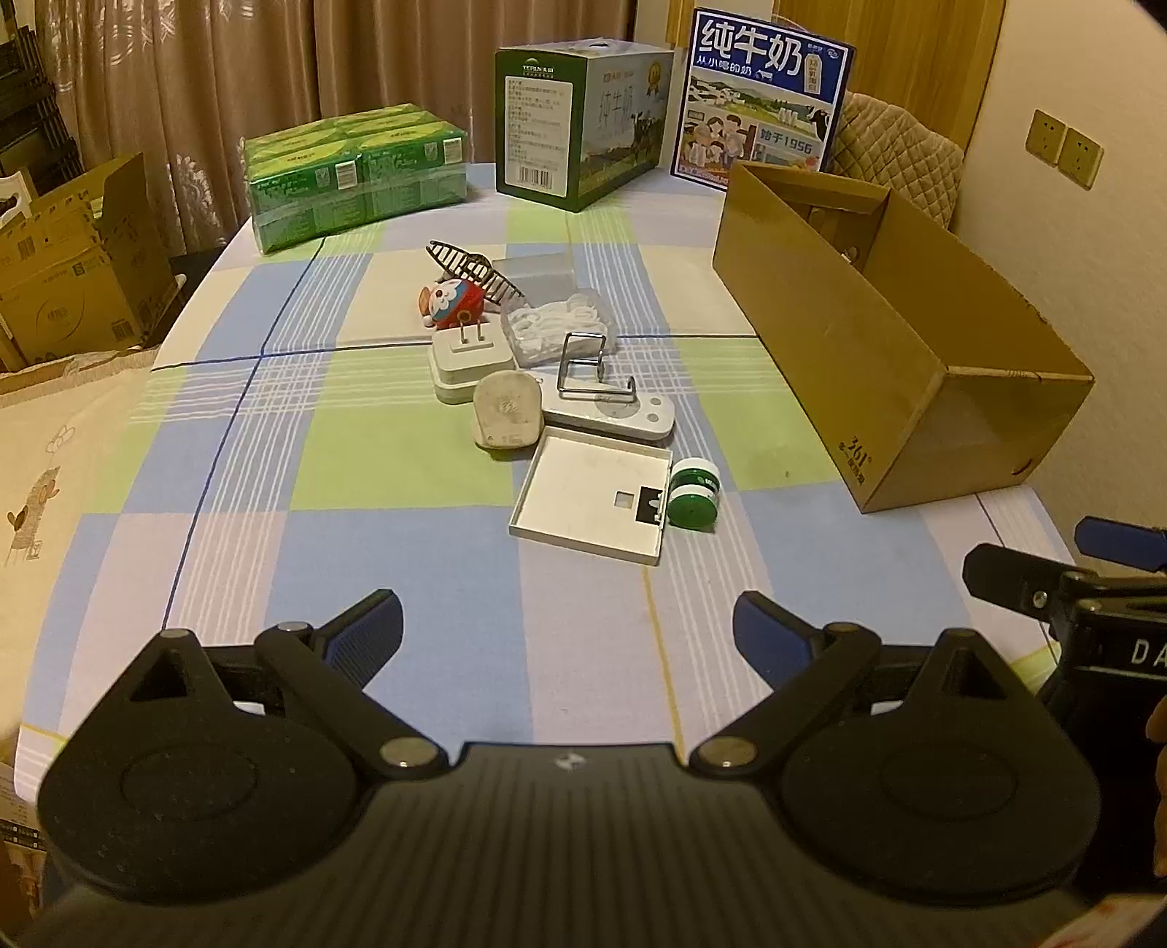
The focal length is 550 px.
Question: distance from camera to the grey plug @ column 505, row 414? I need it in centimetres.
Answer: Around 34 centimetres.

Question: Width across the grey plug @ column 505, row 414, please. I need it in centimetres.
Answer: Maybe 4 centimetres.

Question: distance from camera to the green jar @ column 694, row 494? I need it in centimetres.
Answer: 31 centimetres or so.

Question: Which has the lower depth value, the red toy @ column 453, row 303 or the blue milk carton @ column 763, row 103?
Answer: Pretty sure it's the red toy.

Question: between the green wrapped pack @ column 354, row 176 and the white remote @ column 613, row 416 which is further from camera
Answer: Looks like the green wrapped pack.

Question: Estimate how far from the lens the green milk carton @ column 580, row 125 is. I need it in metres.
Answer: Approximately 0.52 metres.

